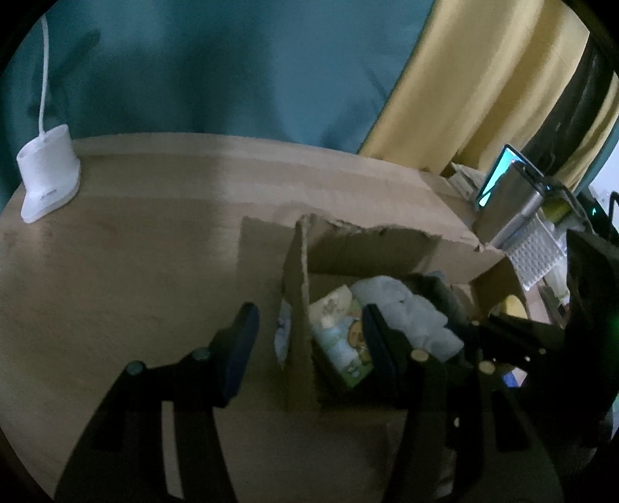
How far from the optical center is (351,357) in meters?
0.141

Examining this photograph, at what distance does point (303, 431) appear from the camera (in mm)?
129

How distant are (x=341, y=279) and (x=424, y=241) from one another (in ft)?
0.261

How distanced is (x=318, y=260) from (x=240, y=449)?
15.3 cm

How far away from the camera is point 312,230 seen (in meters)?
0.162

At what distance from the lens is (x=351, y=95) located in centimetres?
30.8

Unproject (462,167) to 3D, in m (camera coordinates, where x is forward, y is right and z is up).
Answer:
(0.454, 0.366, 0.198)

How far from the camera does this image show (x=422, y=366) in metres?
0.067

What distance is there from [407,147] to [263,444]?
49.1 cm

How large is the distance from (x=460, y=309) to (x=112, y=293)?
0.294m

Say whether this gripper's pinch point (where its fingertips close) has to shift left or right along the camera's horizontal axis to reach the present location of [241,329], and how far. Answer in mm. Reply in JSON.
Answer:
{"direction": "left", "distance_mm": 27}

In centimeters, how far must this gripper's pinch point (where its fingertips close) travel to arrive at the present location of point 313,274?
7.1

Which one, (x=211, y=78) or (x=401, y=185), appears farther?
(x=401, y=185)

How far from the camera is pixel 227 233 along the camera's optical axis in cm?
21.6

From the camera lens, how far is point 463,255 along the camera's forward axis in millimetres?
204

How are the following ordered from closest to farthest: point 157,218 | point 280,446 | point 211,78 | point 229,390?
point 229,390 → point 280,446 → point 157,218 → point 211,78

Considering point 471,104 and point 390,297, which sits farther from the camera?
point 471,104

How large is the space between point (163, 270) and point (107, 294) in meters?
0.057

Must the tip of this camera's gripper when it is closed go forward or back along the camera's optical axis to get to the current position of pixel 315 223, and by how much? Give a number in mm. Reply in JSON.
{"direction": "forward", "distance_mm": 27}

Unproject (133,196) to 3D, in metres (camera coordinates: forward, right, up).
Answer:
(0.207, -0.194, 0.060)

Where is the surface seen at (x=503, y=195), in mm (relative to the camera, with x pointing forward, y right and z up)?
(293, 328, 93)

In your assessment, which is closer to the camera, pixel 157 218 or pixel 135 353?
pixel 135 353

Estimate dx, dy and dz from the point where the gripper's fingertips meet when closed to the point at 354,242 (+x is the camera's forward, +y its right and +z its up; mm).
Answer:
(45, 34, 41)

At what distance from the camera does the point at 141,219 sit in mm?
194

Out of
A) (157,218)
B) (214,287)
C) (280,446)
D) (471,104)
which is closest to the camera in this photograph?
(280,446)

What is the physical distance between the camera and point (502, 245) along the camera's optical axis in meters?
0.338

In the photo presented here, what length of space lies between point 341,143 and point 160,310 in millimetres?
376
